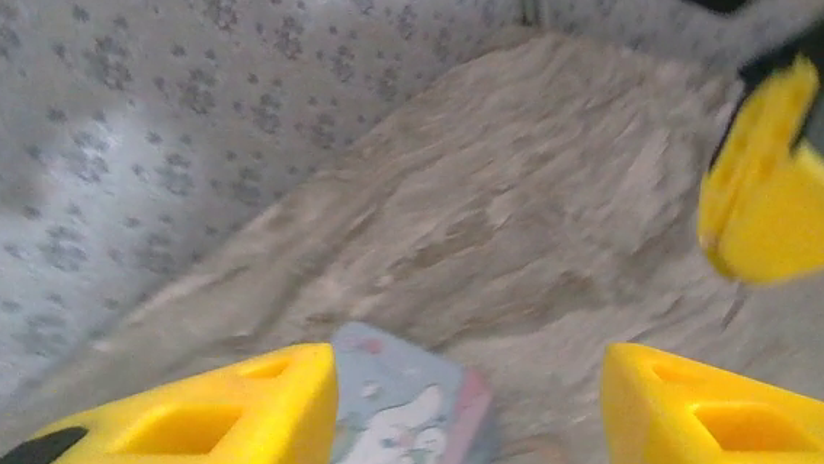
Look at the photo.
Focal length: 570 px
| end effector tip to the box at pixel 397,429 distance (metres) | 0.310 |
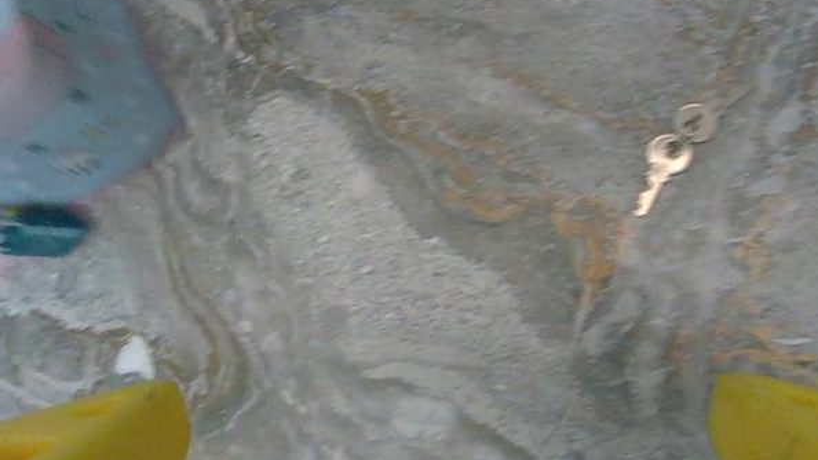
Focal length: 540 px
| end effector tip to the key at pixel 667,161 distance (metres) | 0.130 |
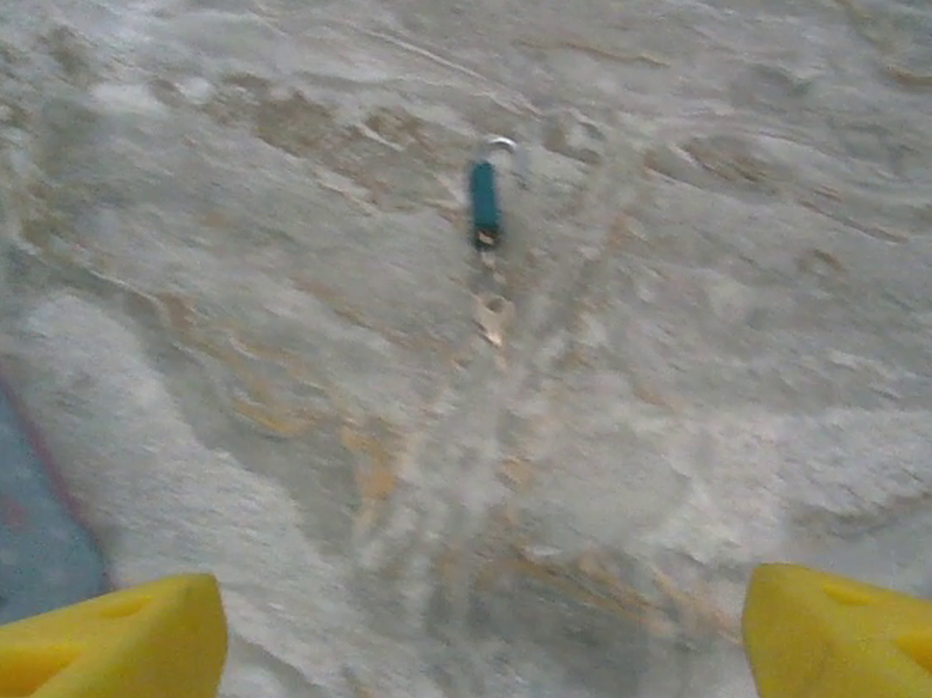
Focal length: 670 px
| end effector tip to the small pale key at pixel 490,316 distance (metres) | 0.164 |
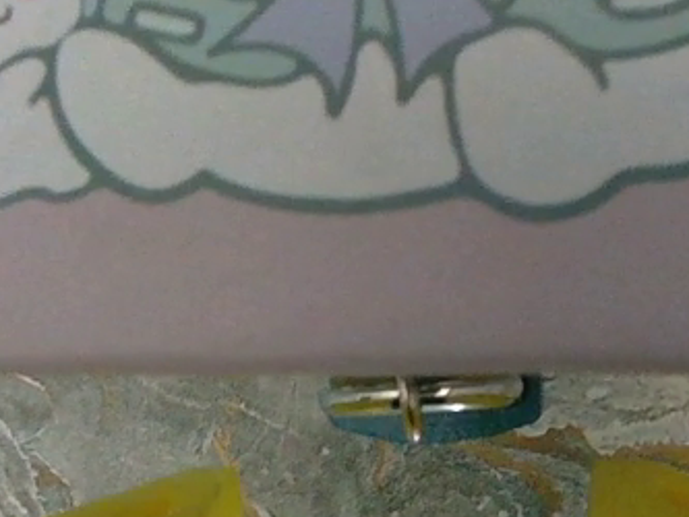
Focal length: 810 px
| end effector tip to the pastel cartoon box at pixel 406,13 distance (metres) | 0.065 |
